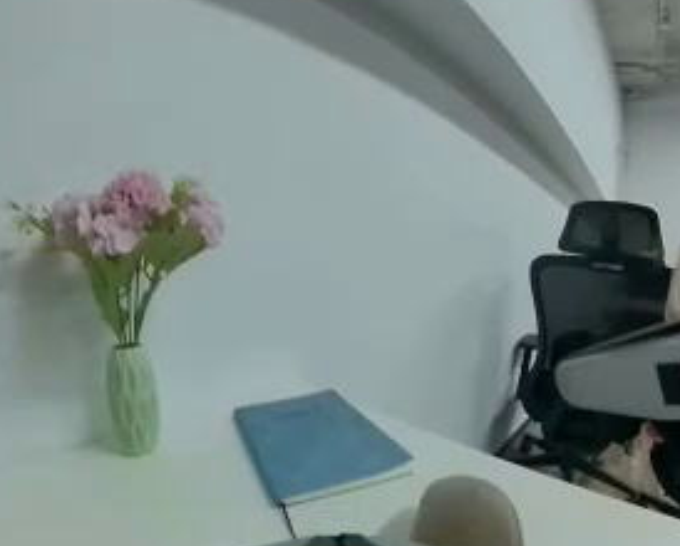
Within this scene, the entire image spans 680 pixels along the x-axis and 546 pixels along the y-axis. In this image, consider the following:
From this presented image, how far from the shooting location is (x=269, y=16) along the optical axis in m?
0.516

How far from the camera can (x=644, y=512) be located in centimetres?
25.8

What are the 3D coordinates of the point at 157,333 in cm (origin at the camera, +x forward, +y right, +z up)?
(42.1, -22.0, -6.7)

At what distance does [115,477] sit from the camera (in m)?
0.305

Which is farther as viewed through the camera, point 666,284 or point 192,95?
point 666,284

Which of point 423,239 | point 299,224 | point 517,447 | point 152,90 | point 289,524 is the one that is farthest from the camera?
point 517,447

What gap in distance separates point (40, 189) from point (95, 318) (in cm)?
14.7

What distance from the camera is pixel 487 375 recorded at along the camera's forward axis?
4.378 feet

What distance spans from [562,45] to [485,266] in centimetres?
96.9

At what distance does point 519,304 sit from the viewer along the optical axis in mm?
1526

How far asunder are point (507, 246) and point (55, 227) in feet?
4.397

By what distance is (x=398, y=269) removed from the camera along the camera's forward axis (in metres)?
0.800

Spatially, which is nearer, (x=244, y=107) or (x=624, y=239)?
(x=244, y=107)

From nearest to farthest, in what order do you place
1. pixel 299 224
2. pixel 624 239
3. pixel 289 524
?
1. pixel 289 524
2. pixel 299 224
3. pixel 624 239

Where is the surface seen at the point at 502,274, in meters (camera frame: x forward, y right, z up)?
(1.310, 0.583, 0.010)

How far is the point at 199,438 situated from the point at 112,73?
430mm

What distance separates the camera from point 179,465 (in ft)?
1.107

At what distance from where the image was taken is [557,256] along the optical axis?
3.852ft

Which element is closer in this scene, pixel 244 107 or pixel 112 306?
pixel 112 306

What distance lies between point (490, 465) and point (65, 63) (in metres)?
0.625

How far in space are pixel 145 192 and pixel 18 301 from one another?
0.180 m

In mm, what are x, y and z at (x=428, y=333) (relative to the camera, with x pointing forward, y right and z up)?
(931, 225, -150)

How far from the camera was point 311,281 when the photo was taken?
61.2 centimetres
